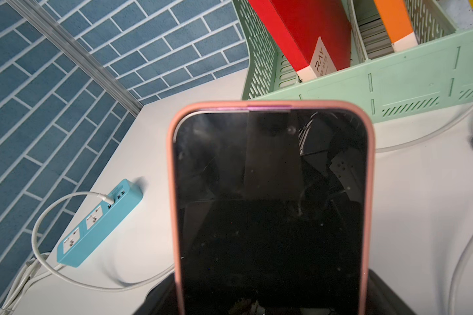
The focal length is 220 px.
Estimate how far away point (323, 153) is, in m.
0.076
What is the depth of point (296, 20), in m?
0.248
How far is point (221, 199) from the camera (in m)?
0.078
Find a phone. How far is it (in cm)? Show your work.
Location: (272, 169)
Endpoints: (172, 222), (370, 222)
Apparent size = 370 - 172 = 198 px
Real size ~ 7.1 cm
Distance = focal length * real size / apparent size = 220 * 7.1 / 198 = 7.9 cm
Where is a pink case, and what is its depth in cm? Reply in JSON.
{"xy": [282, 105], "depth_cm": 7.4}
